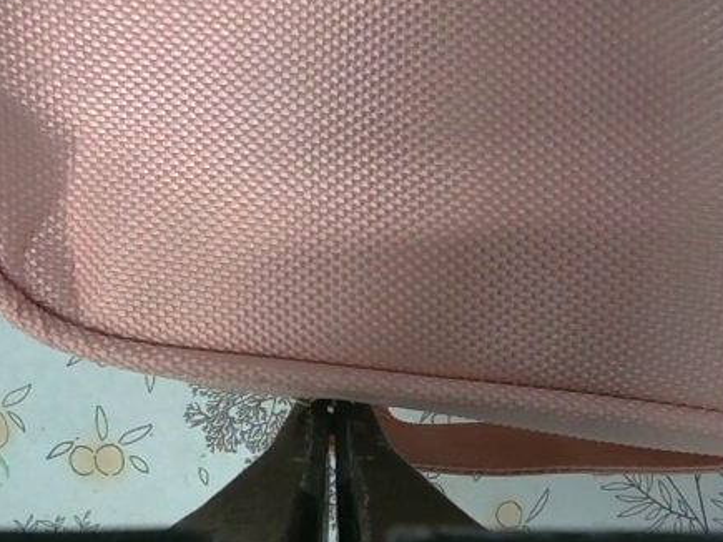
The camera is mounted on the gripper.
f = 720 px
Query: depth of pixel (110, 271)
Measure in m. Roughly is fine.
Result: 0.12 m.
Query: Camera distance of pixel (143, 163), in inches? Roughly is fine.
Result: 4 in.
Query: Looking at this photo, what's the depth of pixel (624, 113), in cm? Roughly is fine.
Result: 11 cm.
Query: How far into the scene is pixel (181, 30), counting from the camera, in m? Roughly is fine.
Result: 0.11 m.
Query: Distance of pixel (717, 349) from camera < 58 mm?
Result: No.
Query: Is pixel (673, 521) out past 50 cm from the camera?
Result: No.
